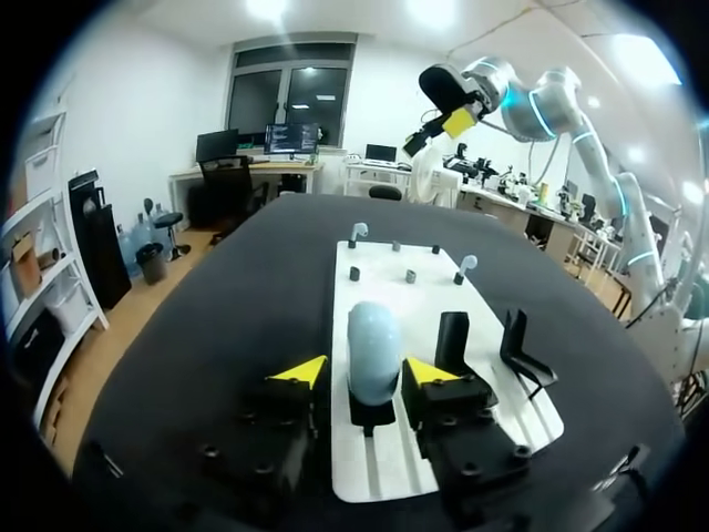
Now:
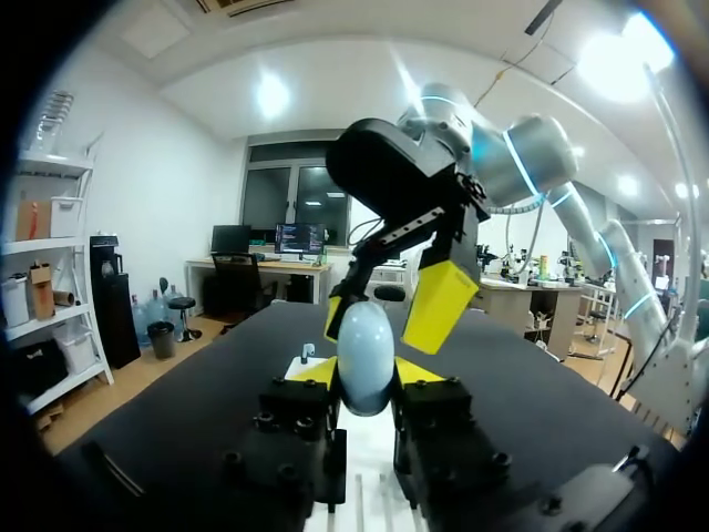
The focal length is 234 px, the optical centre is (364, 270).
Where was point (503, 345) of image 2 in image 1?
[528, 252]
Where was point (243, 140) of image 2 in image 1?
[228, 47]
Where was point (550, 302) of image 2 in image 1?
[544, 229]
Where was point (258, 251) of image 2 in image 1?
[246, 153]
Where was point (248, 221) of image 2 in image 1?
[235, 125]
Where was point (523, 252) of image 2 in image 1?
[522, 175]
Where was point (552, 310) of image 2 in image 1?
[545, 238]
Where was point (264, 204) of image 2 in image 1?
[251, 108]
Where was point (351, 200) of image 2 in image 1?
[347, 100]
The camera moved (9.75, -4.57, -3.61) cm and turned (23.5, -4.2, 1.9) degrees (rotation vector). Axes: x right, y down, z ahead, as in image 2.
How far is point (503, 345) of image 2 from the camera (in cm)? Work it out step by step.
In image 1: (528, 252)
Lens distortion: too large to triangulate
Depth by eye ≈ 41.7 cm
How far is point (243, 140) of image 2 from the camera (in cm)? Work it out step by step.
In image 1: (228, 47)
Lens distortion: too large to triangulate
Depth by eye ≈ 265.1 cm
